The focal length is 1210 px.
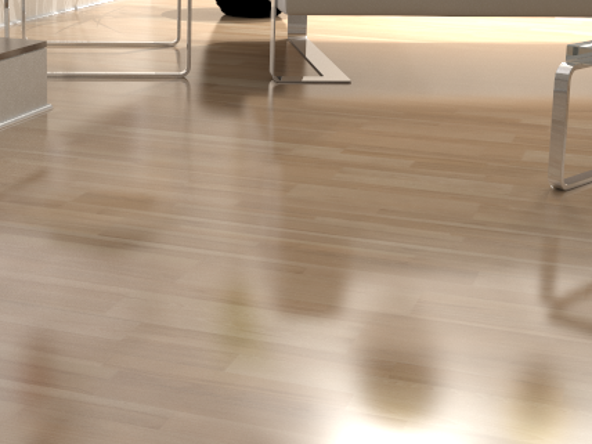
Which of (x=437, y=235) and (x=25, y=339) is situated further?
(x=437, y=235)

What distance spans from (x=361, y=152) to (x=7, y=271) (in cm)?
90

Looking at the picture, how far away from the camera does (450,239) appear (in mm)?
1823

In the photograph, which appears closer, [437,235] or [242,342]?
[242,342]

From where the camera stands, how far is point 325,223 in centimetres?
188

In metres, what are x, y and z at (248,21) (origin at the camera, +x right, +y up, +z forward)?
(-0.16, 0.69, 4.11)

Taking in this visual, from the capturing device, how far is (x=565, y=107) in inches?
80.8

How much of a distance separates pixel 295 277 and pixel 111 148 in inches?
30.4

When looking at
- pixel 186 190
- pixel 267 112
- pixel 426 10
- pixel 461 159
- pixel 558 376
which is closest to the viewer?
pixel 558 376

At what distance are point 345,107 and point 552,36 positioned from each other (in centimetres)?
145

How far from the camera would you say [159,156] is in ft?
7.37

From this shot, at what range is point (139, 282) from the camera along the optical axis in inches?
62.8

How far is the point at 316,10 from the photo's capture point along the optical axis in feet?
9.30

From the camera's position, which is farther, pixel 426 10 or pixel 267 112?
pixel 426 10

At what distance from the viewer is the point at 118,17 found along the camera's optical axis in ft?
13.5

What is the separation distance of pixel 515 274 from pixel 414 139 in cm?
81

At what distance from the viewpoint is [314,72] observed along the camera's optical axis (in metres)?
3.17

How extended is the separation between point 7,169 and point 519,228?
889mm

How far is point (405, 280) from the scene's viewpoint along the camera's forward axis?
5.40 feet

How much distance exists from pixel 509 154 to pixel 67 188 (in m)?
0.87

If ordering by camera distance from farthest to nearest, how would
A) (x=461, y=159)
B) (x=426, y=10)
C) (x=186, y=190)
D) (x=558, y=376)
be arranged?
(x=426, y=10), (x=461, y=159), (x=186, y=190), (x=558, y=376)

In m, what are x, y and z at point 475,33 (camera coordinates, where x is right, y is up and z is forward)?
(0.59, 0.62, 3.97)

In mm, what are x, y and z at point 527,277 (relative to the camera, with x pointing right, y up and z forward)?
(312, -72, 1676)
